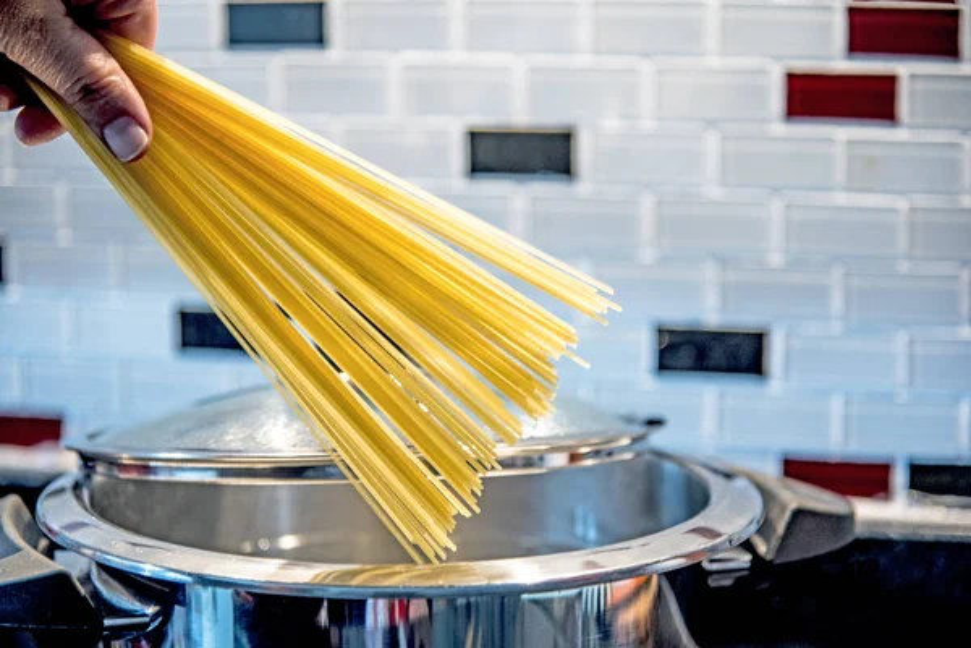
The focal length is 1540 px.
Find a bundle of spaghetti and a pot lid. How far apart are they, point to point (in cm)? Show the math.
Bundle of spaghetti: at (348, 294), depth ≈ 50.8 cm
Pot lid: at (295, 441), depth ≈ 59.1 cm
Difference in the image plane ≈ 6.1 cm
Depth difference = 59.1 - 50.8 = 8.3 cm
Straight-line distance = √(difference in the image plane² + depth difference²) = √(6.1² + 8.3²) = 10.3 cm
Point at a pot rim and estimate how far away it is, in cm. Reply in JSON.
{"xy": [411, 582], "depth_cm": 49.6}
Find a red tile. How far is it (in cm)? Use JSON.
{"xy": [905, 31], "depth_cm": 80.7}
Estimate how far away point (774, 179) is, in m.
0.819
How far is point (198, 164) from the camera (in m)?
0.508
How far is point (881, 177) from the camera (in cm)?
81.3
